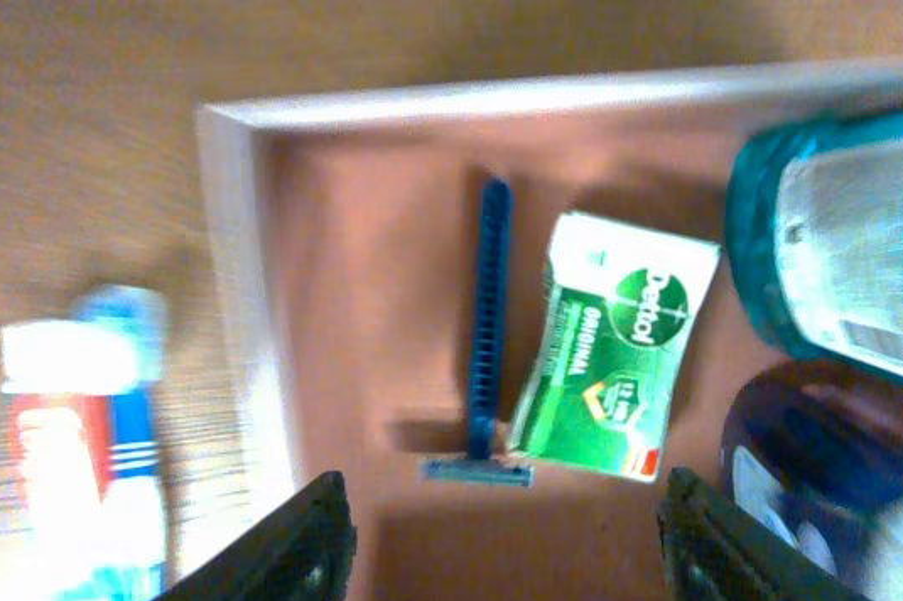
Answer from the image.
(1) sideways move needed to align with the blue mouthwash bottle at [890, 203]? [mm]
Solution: My estimate is 86 millimeters right.
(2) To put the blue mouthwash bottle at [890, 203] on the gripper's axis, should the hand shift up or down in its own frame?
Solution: It's up.
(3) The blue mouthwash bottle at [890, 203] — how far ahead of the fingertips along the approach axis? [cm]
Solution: 5 centimeters or so.
